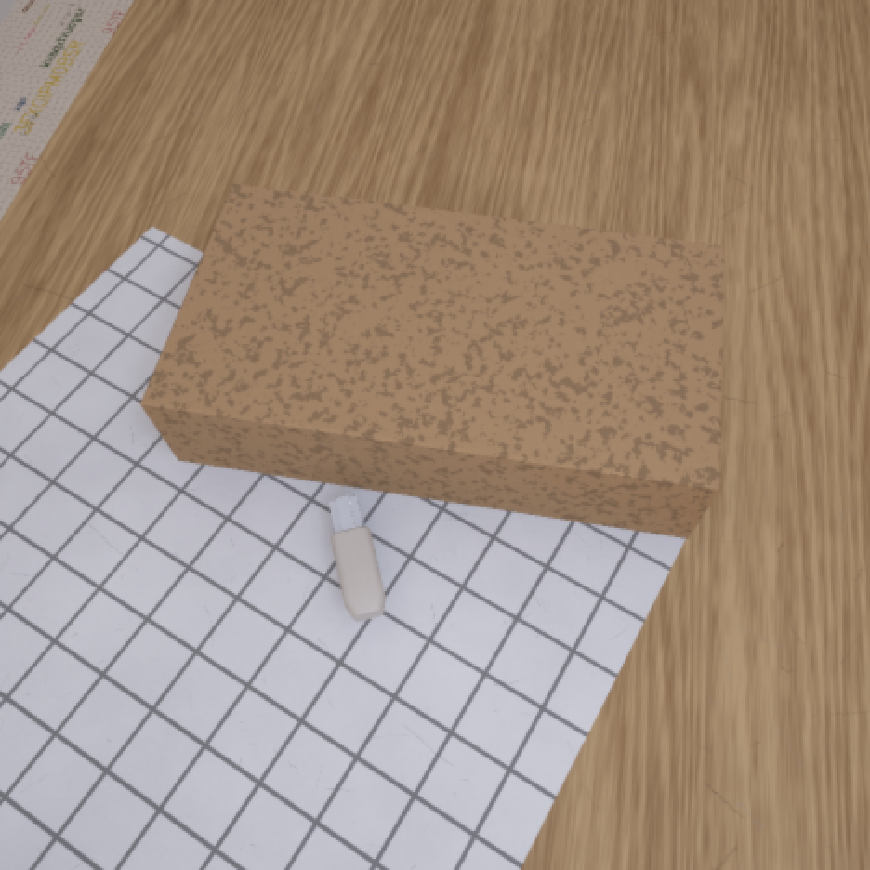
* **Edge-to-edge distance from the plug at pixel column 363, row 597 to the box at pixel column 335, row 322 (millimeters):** 7
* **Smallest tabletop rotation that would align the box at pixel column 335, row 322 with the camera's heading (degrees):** 76
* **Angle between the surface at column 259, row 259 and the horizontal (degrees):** 0
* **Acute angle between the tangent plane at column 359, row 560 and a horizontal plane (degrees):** 1
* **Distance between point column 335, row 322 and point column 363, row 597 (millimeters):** 109
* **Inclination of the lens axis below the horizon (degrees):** 61
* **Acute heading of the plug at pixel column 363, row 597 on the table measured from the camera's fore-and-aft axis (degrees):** 11
